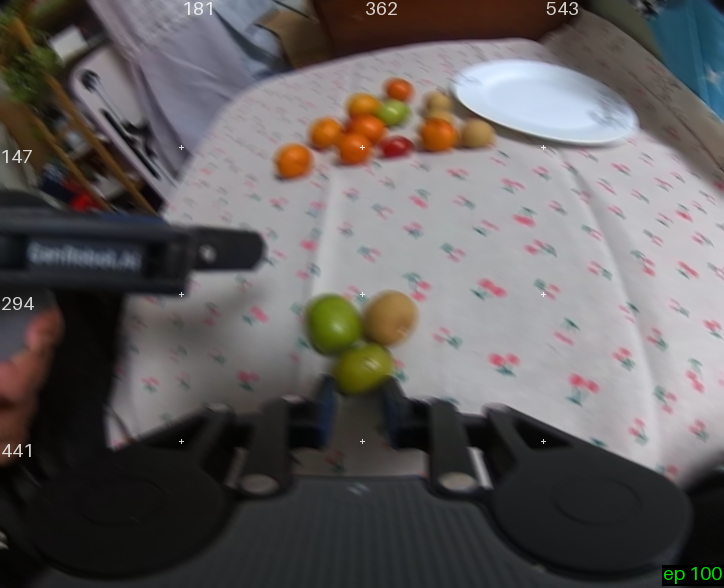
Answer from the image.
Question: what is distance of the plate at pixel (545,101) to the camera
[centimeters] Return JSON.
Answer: {"result_cm": 28.8}

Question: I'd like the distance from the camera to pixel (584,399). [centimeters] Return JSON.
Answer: {"result_cm": 13.7}

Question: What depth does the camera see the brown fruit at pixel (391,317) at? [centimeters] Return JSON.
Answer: {"result_cm": 17.3}

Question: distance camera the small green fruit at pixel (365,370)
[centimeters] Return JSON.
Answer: {"result_cm": 14.8}

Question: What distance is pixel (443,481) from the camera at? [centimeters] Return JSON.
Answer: {"result_cm": 5.7}

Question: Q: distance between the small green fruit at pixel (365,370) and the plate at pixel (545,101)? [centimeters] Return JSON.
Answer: {"result_cm": 34.6}

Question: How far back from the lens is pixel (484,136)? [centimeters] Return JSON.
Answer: {"result_cm": 24.9}

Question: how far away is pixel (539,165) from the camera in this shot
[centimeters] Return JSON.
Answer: {"result_cm": 23.5}

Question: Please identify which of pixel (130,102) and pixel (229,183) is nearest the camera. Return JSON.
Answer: {"result": "pixel (229,183)"}

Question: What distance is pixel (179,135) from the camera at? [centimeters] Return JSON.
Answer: {"result_cm": 66.9}

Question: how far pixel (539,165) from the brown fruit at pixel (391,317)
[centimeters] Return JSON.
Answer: {"result_cm": 18.5}

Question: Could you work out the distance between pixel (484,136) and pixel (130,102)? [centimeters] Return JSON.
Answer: {"result_cm": 90.7}

